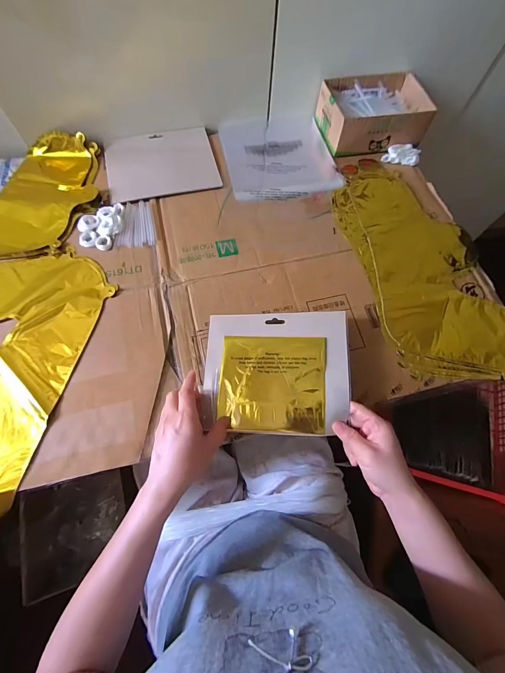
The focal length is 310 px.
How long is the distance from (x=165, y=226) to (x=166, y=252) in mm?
54

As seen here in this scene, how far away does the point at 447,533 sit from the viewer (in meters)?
0.338

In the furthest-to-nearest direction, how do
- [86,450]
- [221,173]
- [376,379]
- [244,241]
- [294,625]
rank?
[221,173]
[244,241]
[376,379]
[86,450]
[294,625]

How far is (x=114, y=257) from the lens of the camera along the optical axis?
492 mm

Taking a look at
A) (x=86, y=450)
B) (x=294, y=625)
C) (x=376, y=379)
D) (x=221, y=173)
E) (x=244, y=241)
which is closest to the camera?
(x=294, y=625)

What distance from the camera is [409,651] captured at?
22.7 cm

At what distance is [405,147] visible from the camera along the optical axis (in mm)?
592

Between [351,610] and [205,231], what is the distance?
51.3cm

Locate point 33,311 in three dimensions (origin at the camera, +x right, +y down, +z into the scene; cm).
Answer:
(-32.2, -3.6, 45.0)

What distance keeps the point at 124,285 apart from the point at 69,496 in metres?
0.654

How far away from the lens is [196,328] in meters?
0.452

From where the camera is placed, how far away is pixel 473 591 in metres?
0.321

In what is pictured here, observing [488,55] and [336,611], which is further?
[488,55]

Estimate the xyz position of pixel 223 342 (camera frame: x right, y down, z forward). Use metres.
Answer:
(-0.042, 0.008, 0.437)

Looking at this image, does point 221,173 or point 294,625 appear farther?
point 221,173

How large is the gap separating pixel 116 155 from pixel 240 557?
708 millimetres

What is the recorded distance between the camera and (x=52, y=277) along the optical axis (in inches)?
18.57

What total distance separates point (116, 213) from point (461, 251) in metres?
0.580

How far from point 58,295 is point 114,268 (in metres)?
0.089

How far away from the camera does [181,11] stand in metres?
0.492

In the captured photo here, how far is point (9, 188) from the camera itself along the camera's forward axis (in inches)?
21.45

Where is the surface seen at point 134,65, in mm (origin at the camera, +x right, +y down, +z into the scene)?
(-205, -469, 532)

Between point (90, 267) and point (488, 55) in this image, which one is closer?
point (90, 267)
